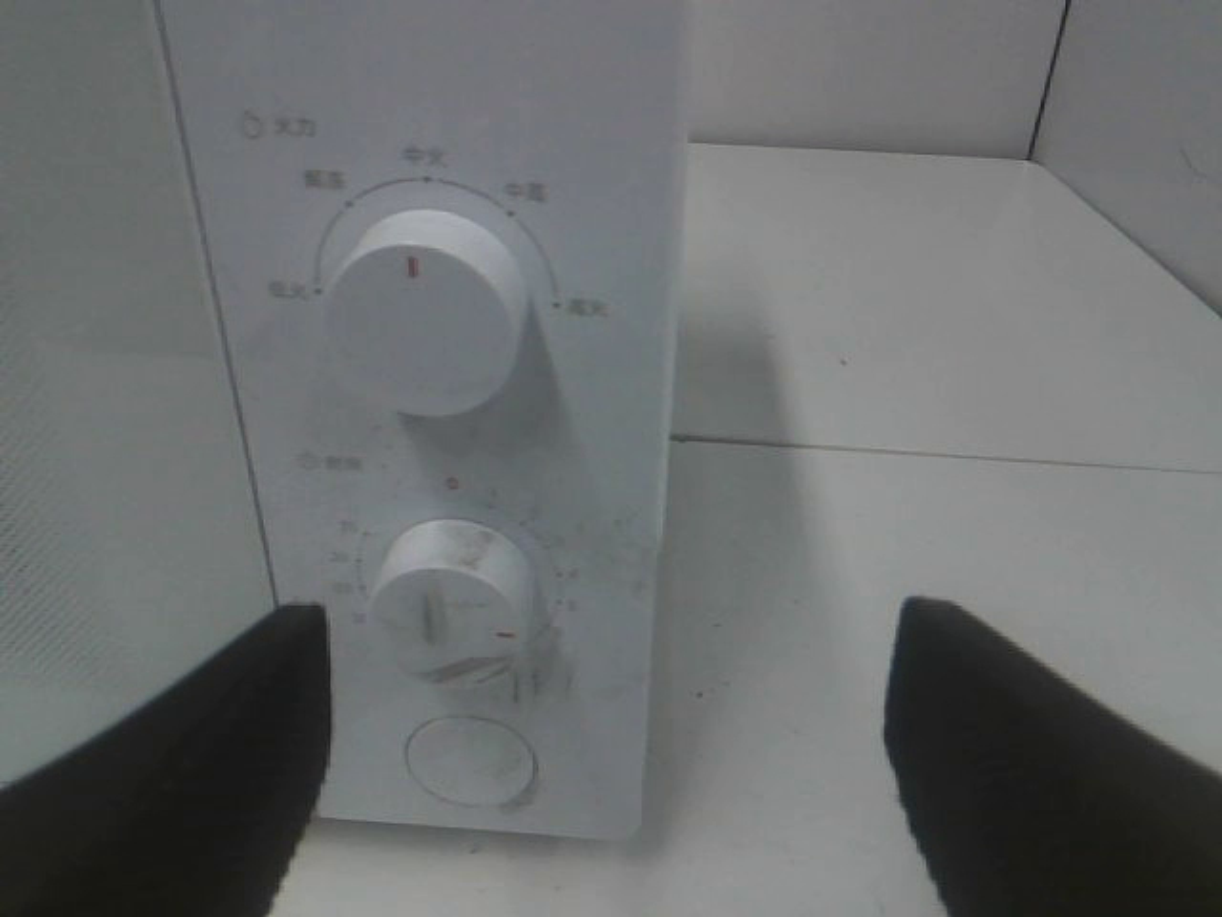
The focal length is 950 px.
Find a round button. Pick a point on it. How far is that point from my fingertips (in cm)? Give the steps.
Where the fingertips would meet: pixel (611, 670), depth ≈ 12.0 cm
Round button: pixel (470, 759), depth ≈ 26.0 cm
Forward = object depth - fingertip depth = 26.0 - 12.0 = 14.0 cm
Right of the fingertips ≈ -3.8 cm
Down from the fingertips ≈ 6.0 cm
Total distance = √(forward² + right² + down²) = √(14.0² + (-3.8)² + 6.0²) = 15.7 cm
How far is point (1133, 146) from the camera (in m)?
0.797
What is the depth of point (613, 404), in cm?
20.3
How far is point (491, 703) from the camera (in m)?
0.249
